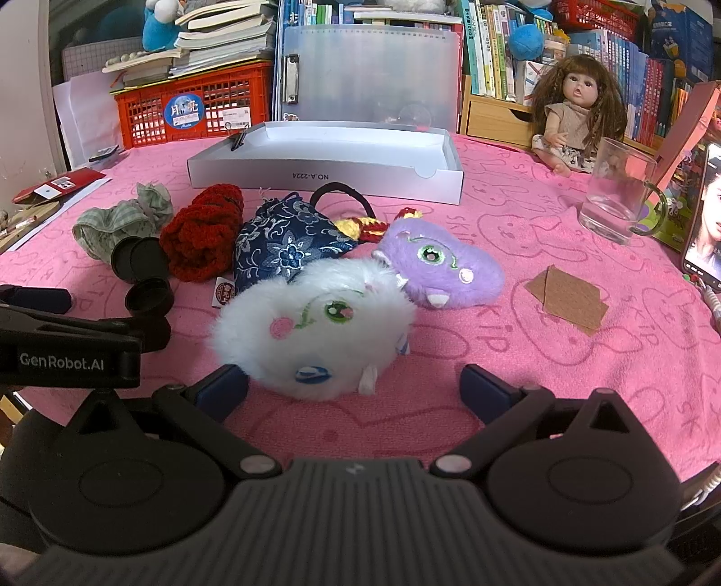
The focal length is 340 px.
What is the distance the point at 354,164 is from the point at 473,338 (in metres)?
0.20

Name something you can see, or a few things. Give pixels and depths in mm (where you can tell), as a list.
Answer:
- doll [568,117]: 437 mm
- phone [703,217]
- purple plush [442,266]: 176 mm
- glass mug [618,199]
- white plush [316,325]: 131 mm

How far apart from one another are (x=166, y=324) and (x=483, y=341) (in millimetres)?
175

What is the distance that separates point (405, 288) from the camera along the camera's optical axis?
173 mm

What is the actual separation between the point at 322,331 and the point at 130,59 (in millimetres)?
747

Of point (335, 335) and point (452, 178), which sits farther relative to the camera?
point (452, 178)

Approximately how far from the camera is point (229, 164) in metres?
0.32

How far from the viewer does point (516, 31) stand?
0.44m

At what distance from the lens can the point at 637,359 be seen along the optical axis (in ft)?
0.51

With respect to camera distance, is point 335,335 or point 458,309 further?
point 458,309

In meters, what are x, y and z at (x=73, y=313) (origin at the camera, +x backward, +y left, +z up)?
(-0.180, 0.207, -0.019)

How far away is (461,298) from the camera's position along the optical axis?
0.576ft

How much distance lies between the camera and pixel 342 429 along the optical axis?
134mm

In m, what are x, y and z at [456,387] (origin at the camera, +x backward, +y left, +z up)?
(-0.150, -0.048, -0.048)

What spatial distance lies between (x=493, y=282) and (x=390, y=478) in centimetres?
14.7

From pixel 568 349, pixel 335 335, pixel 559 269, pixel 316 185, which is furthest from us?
pixel 316 185

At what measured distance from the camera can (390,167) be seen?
0.29m

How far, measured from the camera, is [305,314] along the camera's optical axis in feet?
0.44
